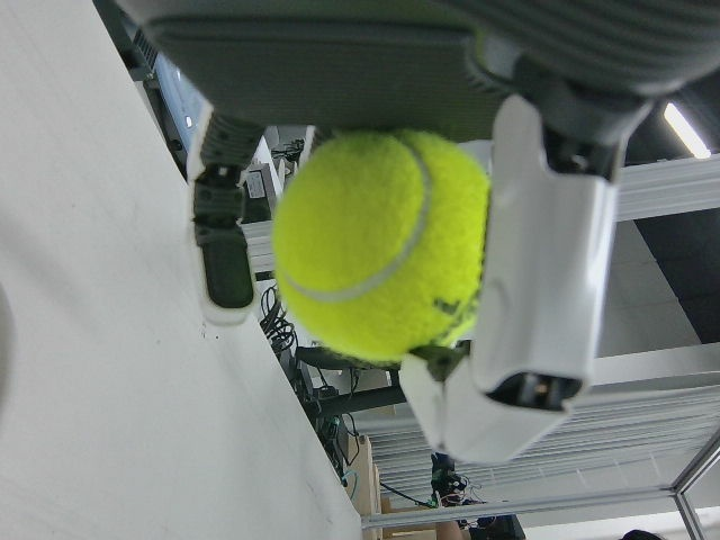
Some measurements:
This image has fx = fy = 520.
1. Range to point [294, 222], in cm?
Looks like 12.1 cm.
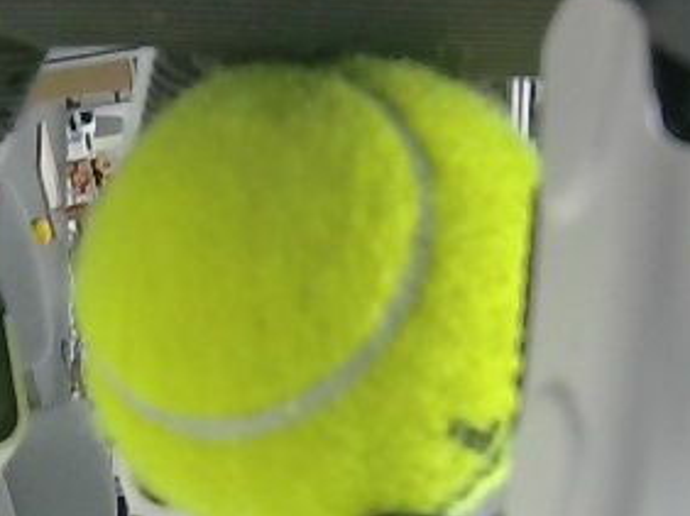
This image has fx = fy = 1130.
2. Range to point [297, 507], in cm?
Looks like 11.7 cm.
